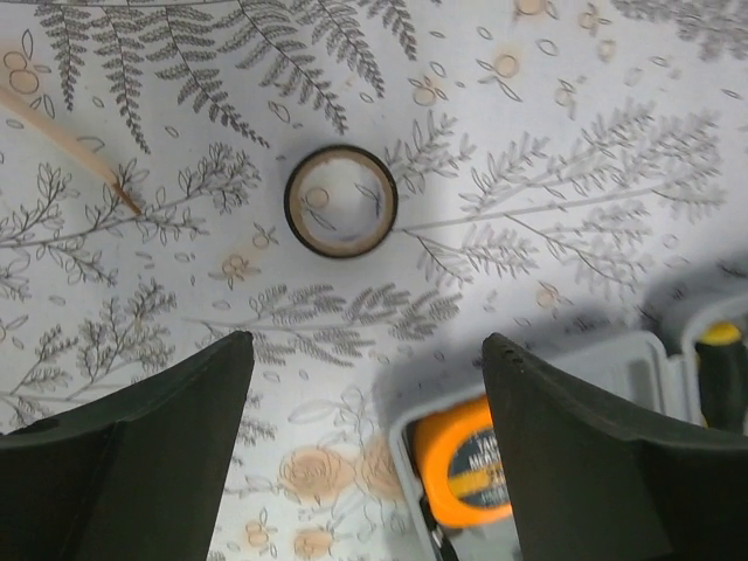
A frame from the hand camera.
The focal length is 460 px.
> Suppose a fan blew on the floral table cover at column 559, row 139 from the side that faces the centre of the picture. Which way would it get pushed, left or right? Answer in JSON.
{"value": "right"}
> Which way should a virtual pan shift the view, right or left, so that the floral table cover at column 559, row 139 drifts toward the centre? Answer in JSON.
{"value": "right"}
